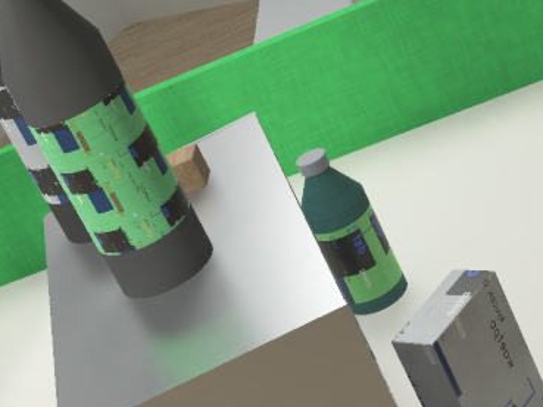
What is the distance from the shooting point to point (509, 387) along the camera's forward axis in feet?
3.814

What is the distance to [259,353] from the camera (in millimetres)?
978

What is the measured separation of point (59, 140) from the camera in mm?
1049

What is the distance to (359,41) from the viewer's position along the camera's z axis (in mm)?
1788

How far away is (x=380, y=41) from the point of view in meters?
1.787

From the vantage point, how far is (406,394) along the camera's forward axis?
136.5 cm
